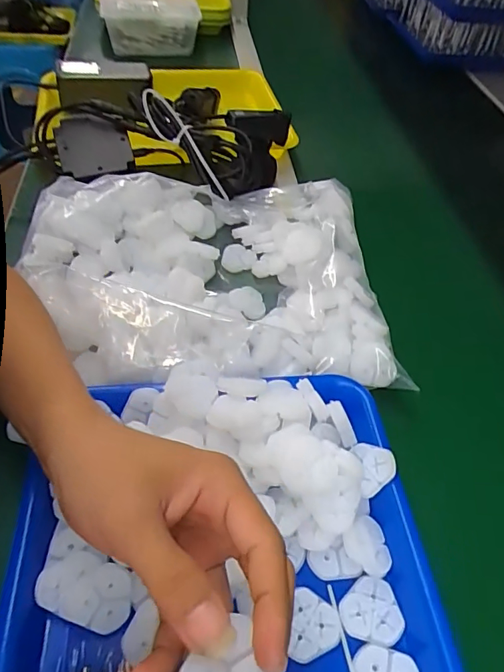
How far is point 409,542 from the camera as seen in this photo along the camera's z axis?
321mm

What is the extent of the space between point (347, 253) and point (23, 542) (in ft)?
1.267

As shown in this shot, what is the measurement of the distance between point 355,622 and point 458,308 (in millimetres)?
581

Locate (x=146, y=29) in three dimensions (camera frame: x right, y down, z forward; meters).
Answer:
(-0.189, -0.547, 0.871)

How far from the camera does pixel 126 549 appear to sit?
199mm

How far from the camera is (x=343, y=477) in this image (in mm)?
319

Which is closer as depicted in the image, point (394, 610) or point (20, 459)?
point (394, 610)

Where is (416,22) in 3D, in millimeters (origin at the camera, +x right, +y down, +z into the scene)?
(324, -618, 963)

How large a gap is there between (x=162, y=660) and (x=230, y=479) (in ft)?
0.258

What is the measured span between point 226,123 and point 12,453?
1.415 feet

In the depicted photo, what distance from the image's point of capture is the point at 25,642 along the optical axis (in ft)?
0.887

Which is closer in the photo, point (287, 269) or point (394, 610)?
point (394, 610)

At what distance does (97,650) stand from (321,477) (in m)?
0.161

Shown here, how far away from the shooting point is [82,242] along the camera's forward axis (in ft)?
1.583

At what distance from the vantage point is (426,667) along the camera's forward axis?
0.946 feet

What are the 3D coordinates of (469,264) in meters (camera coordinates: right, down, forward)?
(0.316, -0.103, 0.711)

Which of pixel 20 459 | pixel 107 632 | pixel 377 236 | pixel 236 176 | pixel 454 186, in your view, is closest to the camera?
pixel 107 632

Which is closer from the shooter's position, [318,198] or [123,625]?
[123,625]

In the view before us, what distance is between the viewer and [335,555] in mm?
317

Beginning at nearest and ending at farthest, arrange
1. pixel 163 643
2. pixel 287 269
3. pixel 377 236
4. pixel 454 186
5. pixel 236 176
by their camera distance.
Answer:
pixel 163 643 < pixel 287 269 < pixel 236 176 < pixel 377 236 < pixel 454 186

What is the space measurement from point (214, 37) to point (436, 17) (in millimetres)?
422

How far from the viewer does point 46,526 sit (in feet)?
1.017

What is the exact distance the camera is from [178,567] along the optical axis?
200mm
